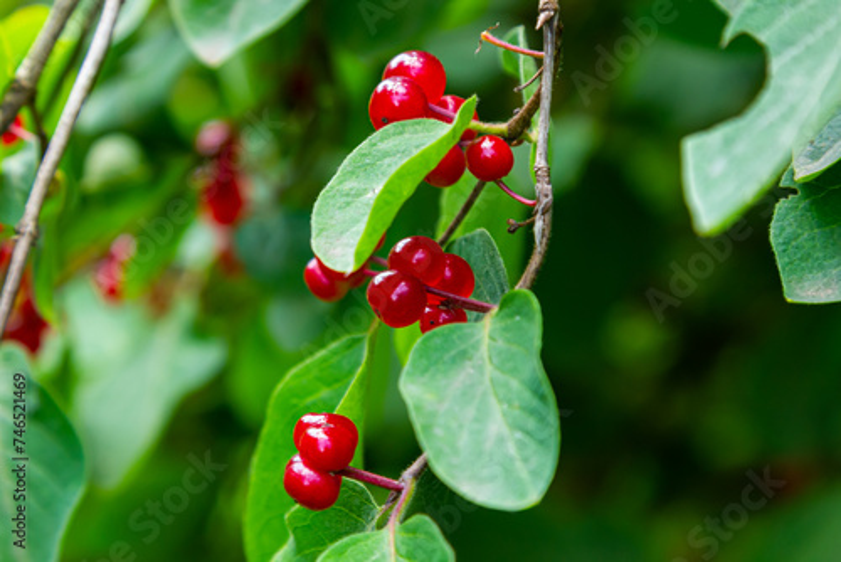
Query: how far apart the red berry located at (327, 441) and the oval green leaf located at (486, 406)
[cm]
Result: 2.8
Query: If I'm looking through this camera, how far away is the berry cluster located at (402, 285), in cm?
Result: 18.4
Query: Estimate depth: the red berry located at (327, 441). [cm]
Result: 18.1
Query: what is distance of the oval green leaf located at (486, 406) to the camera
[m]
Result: 0.163
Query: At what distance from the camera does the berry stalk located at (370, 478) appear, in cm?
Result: 18.2
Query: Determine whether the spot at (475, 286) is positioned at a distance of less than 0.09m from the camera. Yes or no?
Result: no
